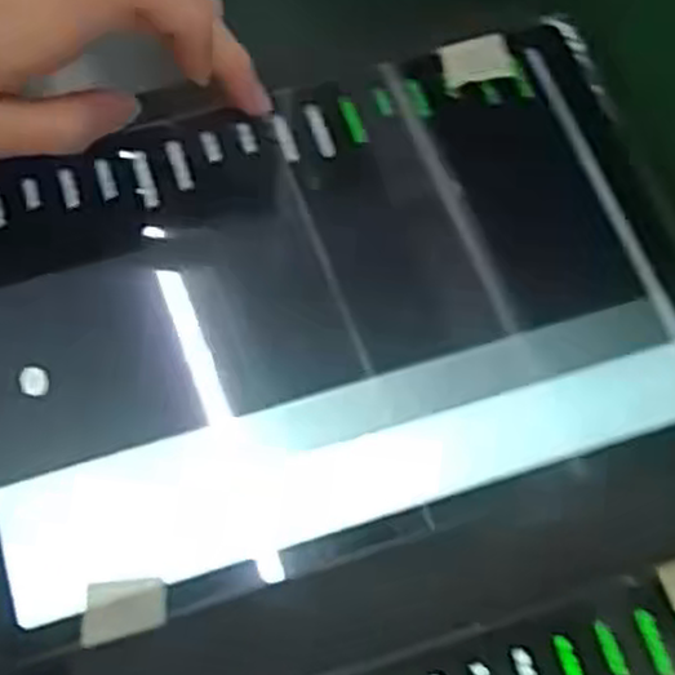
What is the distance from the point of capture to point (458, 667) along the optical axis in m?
0.295

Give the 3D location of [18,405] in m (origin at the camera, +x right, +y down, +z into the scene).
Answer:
(-0.104, 0.022, 0.305)

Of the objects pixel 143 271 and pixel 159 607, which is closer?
pixel 159 607

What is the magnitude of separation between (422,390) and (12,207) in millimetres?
156

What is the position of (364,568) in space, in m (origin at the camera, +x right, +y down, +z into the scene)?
(0.008, 0.070, 0.299)

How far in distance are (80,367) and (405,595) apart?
126 millimetres

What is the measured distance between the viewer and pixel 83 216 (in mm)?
329

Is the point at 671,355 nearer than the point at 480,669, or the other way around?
the point at 480,669

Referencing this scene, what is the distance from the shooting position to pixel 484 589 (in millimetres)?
302

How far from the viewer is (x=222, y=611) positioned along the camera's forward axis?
11.45 inches

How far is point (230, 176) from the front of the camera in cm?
34.1

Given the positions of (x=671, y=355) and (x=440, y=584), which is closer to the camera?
(x=440, y=584)

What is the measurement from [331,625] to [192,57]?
173 mm

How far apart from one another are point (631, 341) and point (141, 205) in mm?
174

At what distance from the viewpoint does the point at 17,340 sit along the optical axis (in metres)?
0.311

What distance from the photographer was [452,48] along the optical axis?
1.209ft

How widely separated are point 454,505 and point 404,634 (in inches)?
1.65

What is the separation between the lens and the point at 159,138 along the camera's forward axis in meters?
0.340

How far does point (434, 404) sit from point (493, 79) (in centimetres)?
13.0

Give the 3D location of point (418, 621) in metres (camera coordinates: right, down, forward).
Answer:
(0.024, 0.085, 0.297)

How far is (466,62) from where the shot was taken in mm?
368
